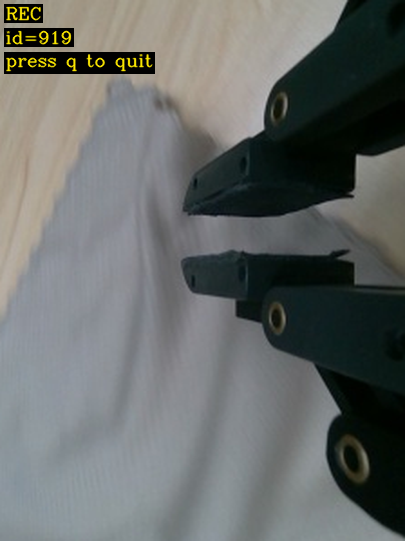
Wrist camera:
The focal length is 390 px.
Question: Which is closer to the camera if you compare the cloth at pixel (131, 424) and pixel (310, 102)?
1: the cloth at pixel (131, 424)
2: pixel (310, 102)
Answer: 2

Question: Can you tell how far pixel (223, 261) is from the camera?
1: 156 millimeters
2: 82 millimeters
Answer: 2

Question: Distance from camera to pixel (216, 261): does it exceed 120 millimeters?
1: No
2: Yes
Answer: 1

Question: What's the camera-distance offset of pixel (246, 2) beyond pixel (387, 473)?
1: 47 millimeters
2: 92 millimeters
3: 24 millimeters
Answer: 2

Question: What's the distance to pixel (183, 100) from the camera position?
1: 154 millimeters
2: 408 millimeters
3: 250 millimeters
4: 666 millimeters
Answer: 1

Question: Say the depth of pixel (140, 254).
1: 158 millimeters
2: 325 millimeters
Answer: 1

